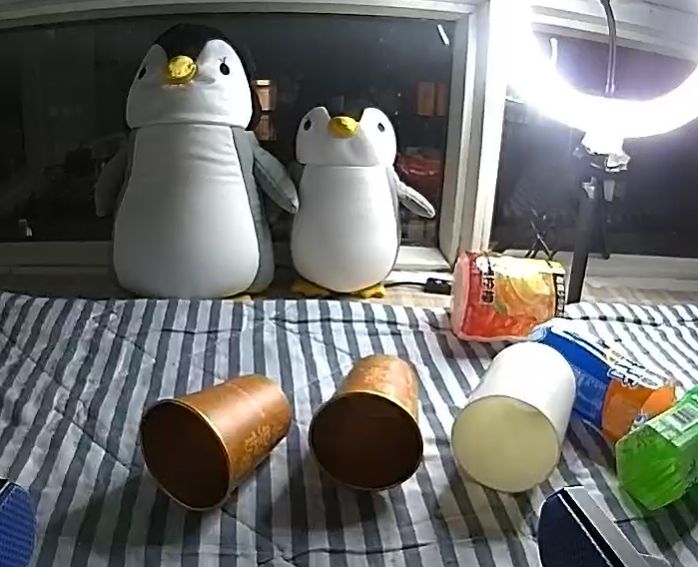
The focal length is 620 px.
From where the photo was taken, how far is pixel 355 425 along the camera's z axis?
385 mm

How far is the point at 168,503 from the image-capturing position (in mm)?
354

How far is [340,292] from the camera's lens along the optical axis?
2.233 ft

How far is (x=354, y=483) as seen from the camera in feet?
1.263

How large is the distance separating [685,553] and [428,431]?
21.0cm

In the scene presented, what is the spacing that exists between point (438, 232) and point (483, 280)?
0.824 ft

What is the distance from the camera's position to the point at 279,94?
0.694 meters

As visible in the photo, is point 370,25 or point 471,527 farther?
point 370,25

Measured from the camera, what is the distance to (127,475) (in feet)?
1.223

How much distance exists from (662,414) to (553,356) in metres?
0.092

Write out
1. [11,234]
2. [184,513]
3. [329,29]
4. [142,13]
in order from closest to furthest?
[184,513] → [142,13] → [329,29] → [11,234]

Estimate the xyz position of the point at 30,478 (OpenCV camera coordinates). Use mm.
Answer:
(-209, 130, 353)

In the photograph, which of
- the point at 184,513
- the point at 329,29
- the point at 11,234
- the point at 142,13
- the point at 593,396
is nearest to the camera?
the point at 184,513

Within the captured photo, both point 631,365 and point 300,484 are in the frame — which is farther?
point 631,365

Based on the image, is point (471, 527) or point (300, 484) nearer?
point (471, 527)

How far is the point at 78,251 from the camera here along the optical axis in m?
0.734

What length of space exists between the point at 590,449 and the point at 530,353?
0.094 m

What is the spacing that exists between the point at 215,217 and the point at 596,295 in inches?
18.31

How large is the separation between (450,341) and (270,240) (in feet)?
0.739

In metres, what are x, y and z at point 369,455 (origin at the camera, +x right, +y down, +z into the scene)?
(0.015, 0.111, 0.386)

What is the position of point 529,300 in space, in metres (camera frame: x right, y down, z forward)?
(0.163, 0.015, 0.538)

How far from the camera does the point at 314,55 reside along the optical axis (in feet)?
2.236

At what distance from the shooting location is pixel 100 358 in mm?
503
